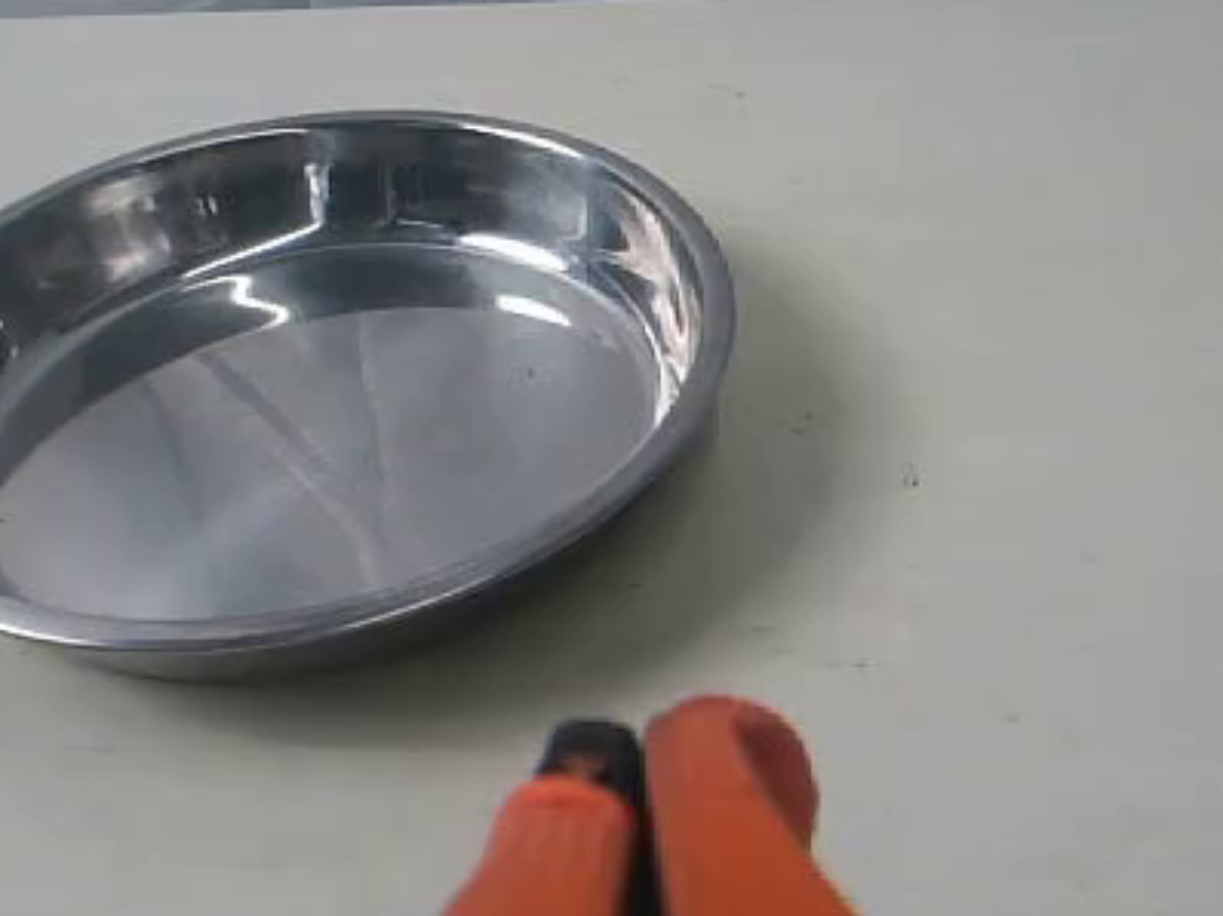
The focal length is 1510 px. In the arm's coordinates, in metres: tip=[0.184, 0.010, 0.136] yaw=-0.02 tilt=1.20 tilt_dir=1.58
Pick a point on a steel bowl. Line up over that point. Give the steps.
Steel bowl: pixel (287, 376)
Spot straight below the gripper: below the image
Gap right in the image ≈ -0.114 m
Gap up in the image ≈ 0.272 m
Image right, in the arm's axes = (cos(yaw), sin(yaw)) = (cos(-0.02), sin(-0.02)) = (1.000, -0.020)
Image up, in the arm's axes = (-sin(yaw), cos(yaw)) = (0.020, 1.000)
Move = gap right · image right + gap up · image up = -0.114 · (1.000, -0.020) + 0.272 · (0.020, 1.000) = (-0.109, 0.274) m
New position = tip + move = (0.184, 0.010) + (-0.109, 0.274) = (0.075, 0.284) m
Distance to move = √((-0.109)² + 0.274²) = 0.295 m
Lined up before moving (within 0.02 m)? 0.295 ≥ 0.02, so no
